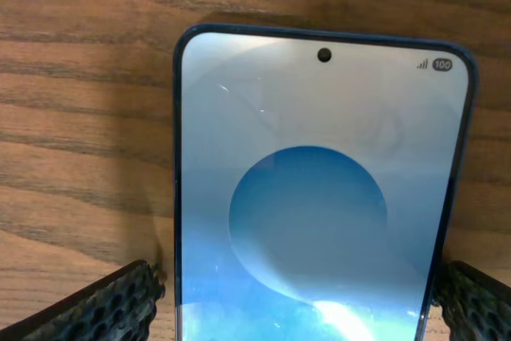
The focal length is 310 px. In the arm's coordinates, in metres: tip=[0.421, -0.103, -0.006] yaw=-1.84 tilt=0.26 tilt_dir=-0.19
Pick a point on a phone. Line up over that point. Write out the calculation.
Phone: pixel (323, 115)
Spot straight below the gripper: (291, 279)
Gap right in the image ≈ 0.008 m
Gap up in the image ≈ 0.051 m
Image right, in the arm's axes = (cos(yaw), sin(yaw)) = (cos(-1.84), sin(-1.84)) = (-0.266, -0.964)
Image up, in the arm's axes = (-sin(yaw), cos(yaw)) = (0.964, -0.266)
Move = gap right × image right + gap up × image up = 0.008 × (-0.266, -0.964) + 0.051 × (0.964, -0.266) = (0.047, -0.021) m
Goal = tip + move = (0.421, -0.103) + (0.047, -0.021) = (0.468, -0.124) m
Distance to move = √(0.047² + (-0.021)²) = 0.051 m
Lined up before the move (within 0.02 m)? 0.051 ≥ 0.02, so no
